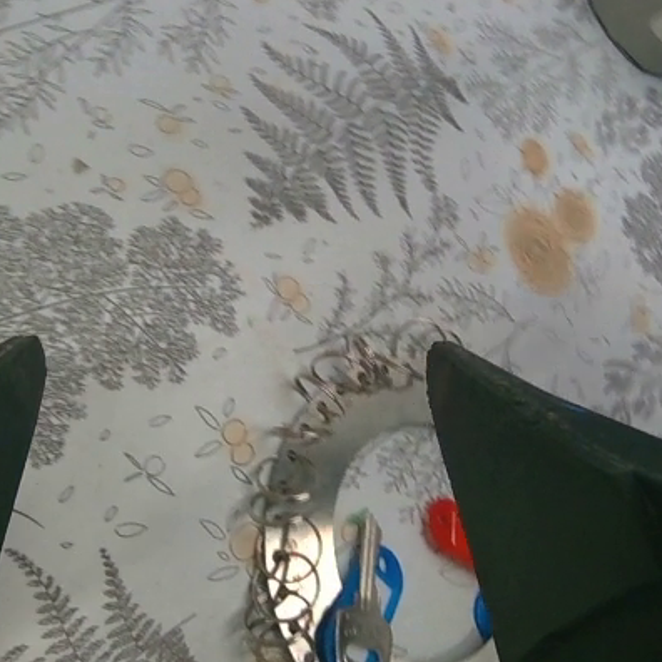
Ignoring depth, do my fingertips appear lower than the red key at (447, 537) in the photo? No.
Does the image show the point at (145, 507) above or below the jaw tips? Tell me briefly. In the image, the point at (145, 507) is below the jaw tips.
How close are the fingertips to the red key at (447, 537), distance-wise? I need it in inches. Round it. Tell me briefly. 6 inches, roughly.
